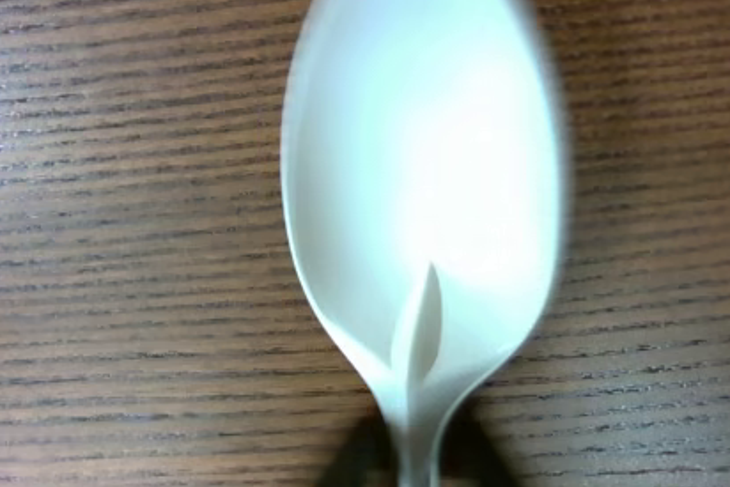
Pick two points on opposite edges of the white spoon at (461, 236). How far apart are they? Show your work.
Physical span ≈ 4.1 cm
Edges: (289, 236), (562, 236)
Apparent span = 562 − 289 = 273 px
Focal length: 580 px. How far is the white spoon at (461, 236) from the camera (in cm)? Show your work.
Distance from the camera = focal length × physical span ÷ apparent span = 580 × 4.1 ÷ 273 = 8.7 cm
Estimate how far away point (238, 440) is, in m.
0.10
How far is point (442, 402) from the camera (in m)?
0.09
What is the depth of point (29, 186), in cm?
8.8
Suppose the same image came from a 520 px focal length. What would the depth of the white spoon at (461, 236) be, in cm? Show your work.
Distance from the camera = focal length × physical span ÷ apparent span = 520 × 4.1 ÷ 273 = 7.8 cm
